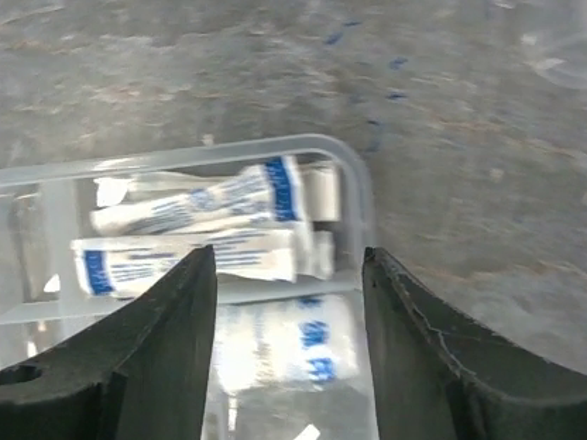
- How far off is point (483, 196) from whoever took this picture (cm)? Digits only.
= 25.0
- depth from camera for point (14, 202)
Give it in cm. Digits only.
= 25.7
- Find the depth of point (115, 3). Give it in cm. Digits only.
= 24.5
- Tell me the distance between point (483, 196) and point (115, 3). Give it in cm. Digits only.
= 17.0
- What's the straight distance from point (302, 254) over to point (14, 202) (cm)? Digits only.
= 12.5
- Give the depth of point (302, 254) relative to the camera. Give it in cm. Digits only.
= 23.8
- How far is point (43, 164) away from point (273, 346) (cm)? Digits only.
= 12.3
